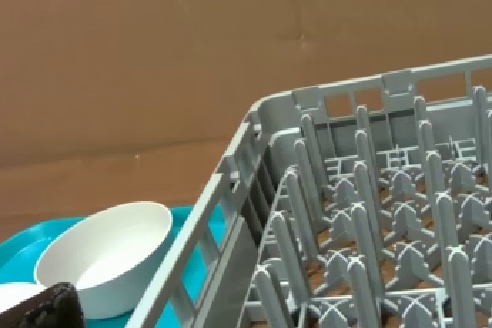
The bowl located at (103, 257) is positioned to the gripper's left.
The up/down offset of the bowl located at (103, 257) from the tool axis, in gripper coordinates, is 0.216 m down.
